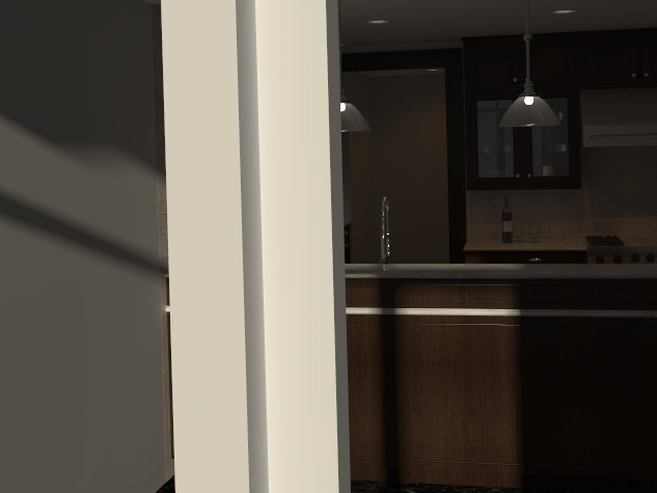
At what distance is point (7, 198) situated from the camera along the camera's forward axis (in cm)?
336

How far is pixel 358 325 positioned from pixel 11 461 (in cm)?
187

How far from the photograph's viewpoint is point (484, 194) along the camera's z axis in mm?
7763

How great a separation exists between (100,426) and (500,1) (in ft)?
11.1

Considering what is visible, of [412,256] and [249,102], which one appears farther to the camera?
[412,256]

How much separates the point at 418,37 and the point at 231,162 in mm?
6813

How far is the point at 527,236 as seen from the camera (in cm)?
773

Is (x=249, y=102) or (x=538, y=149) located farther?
(x=538, y=149)

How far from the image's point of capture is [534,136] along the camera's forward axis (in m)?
7.35

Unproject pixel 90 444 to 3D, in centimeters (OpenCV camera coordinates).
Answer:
(-103, 85, 406)

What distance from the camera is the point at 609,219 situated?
7.58 metres

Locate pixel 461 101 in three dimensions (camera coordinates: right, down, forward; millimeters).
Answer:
(1128, -1232, 7700)

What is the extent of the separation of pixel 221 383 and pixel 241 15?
1.00 feet

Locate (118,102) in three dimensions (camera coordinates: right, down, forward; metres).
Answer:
(-0.99, -0.68, 4.28)

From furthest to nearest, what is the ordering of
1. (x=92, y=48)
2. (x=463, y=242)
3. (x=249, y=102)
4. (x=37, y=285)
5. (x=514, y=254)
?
(x=463, y=242) → (x=514, y=254) → (x=92, y=48) → (x=37, y=285) → (x=249, y=102)

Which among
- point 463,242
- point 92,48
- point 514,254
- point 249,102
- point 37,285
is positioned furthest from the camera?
point 463,242

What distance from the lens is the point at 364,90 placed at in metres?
11.0

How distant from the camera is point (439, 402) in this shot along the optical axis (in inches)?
184

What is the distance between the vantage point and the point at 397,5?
557 centimetres

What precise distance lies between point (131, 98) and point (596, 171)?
447cm

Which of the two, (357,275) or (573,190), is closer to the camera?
(357,275)

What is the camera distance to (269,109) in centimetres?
80

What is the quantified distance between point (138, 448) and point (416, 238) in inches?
287
